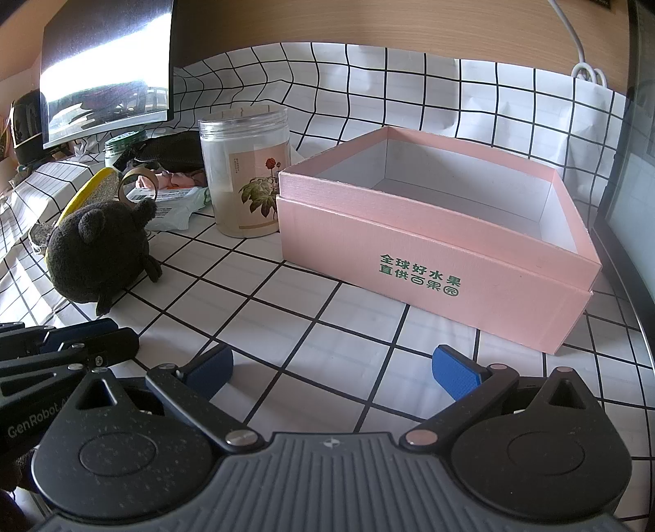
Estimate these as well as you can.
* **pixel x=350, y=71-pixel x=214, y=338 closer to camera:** pixel x=214, y=338
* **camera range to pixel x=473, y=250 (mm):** 148
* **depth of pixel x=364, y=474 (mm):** 45
